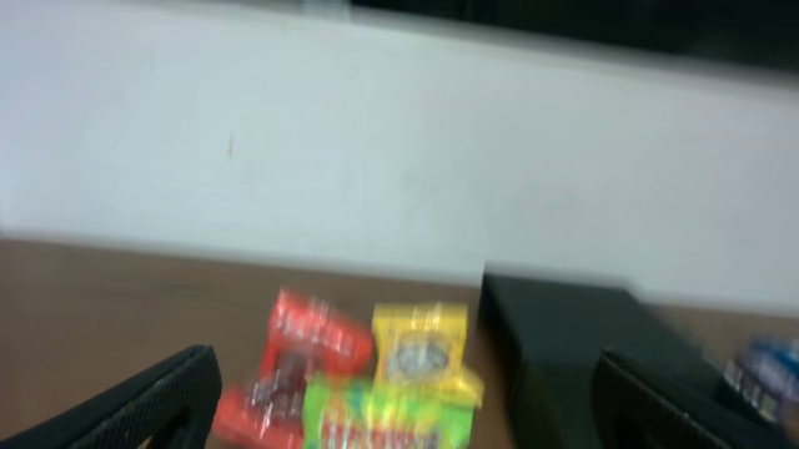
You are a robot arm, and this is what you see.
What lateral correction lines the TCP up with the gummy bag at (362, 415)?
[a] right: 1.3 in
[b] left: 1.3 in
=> b
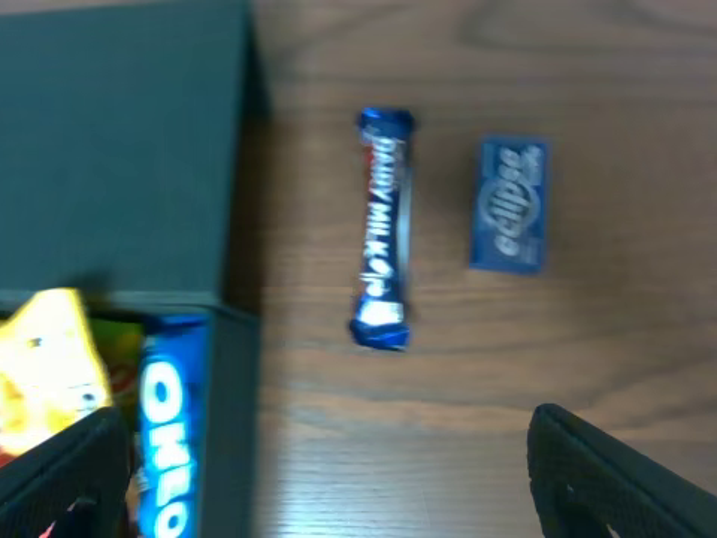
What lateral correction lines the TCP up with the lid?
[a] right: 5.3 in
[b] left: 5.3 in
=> b
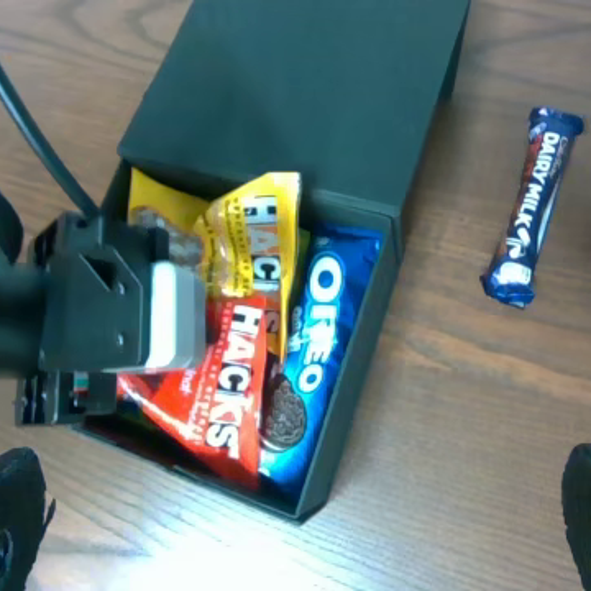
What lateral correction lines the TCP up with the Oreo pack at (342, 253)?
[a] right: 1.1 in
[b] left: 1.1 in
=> a
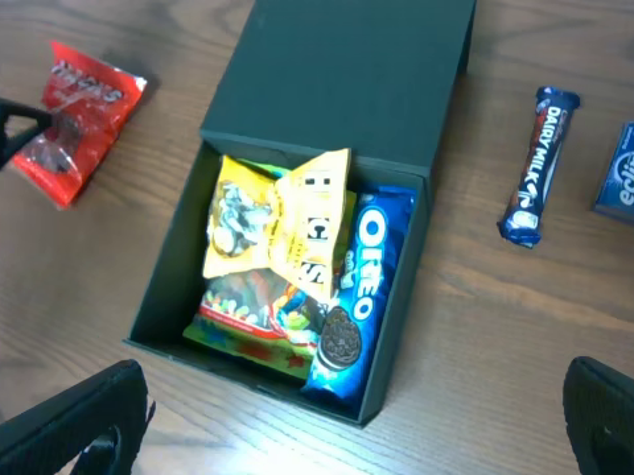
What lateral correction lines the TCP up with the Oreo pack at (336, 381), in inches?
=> Left: 0.4 in.
